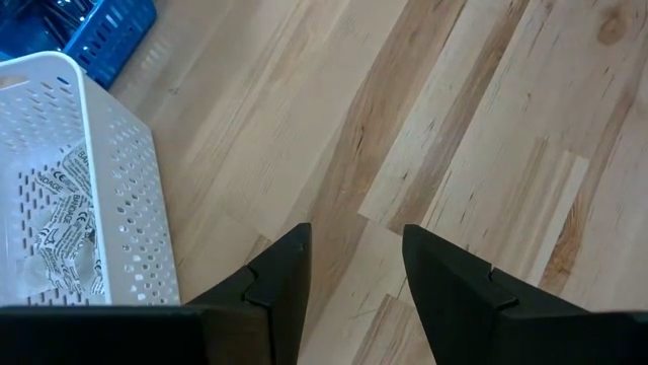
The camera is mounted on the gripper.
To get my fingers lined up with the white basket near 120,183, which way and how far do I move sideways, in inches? 5.2 in left.
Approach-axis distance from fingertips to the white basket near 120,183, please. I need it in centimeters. 8.4 cm ahead.
